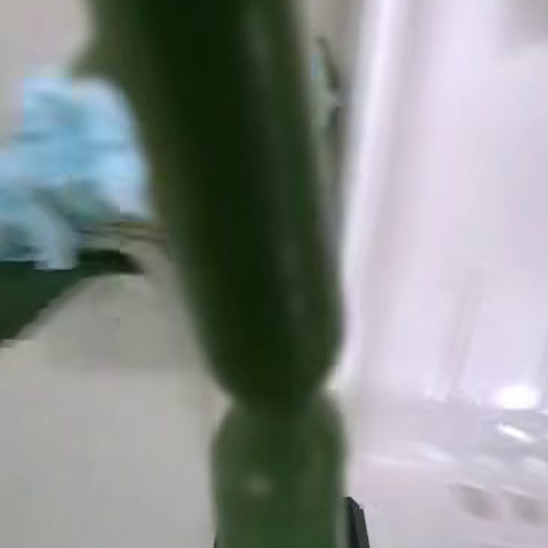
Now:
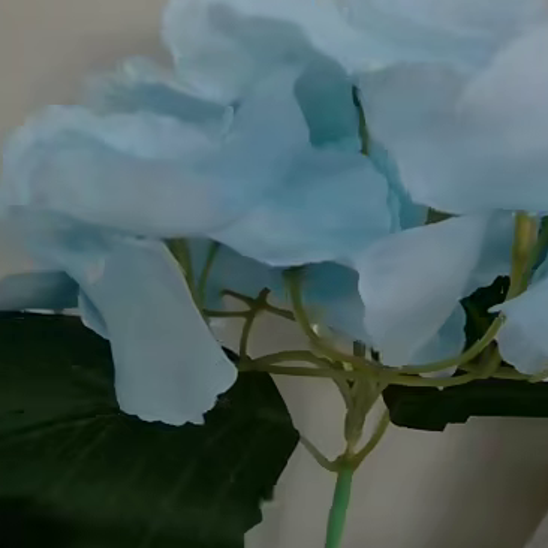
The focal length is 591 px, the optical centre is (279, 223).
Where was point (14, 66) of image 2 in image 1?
out of view
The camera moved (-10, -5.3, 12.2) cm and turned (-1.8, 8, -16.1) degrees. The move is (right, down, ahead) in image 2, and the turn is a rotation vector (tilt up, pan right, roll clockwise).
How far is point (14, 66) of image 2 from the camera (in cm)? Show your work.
Match in image 1: out of view, so can't triangulate
Depth ≈ 15.3 cm
